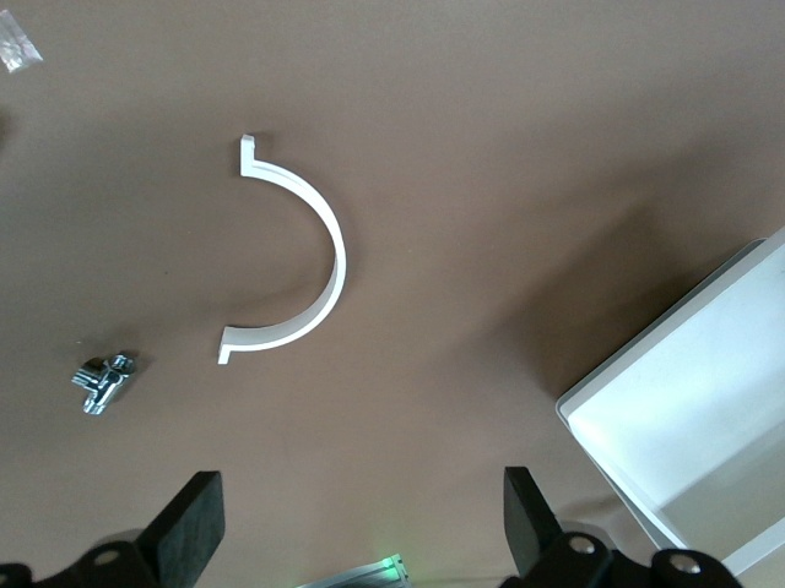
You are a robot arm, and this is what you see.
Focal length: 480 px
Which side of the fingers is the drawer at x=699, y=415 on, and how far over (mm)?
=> Roughly 301 mm to the right for the drawer at x=699, y=415.
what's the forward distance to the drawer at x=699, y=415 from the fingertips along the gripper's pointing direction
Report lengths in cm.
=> Around 28.3 cm forward.
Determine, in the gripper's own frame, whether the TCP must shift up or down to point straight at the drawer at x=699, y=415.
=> To aim directly at the drawer at x=699, y=415, the end effector must shift, in its own frame, down.
